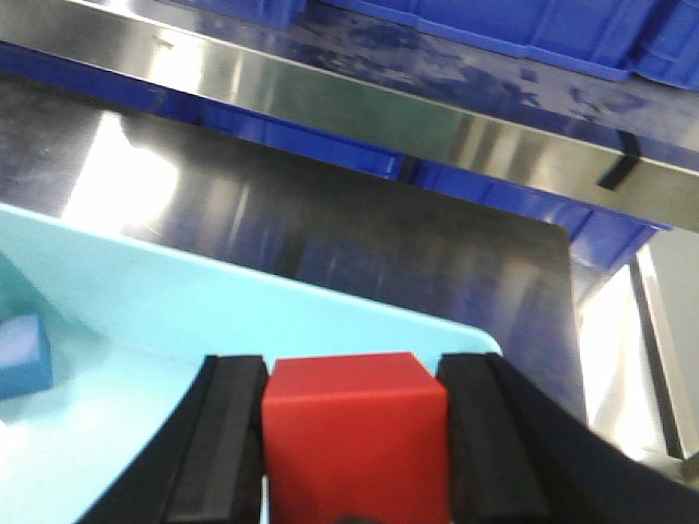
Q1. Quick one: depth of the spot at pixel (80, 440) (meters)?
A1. 0.320

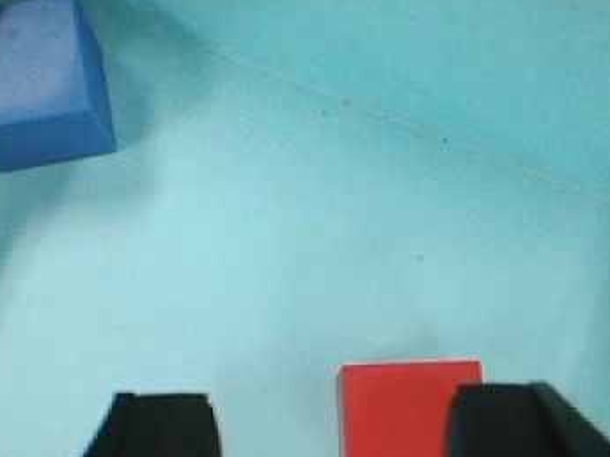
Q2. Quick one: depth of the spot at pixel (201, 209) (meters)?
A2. 0.268

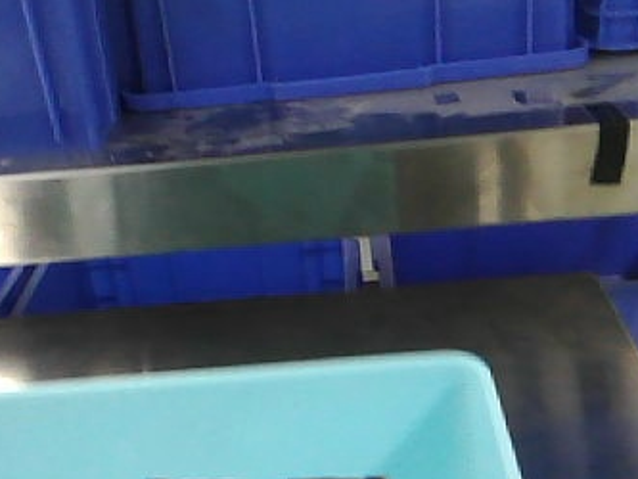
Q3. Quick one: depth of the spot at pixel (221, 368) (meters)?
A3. 0.554

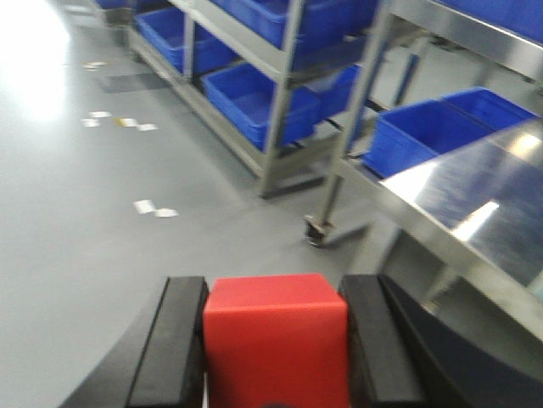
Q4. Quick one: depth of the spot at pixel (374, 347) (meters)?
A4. 0.084

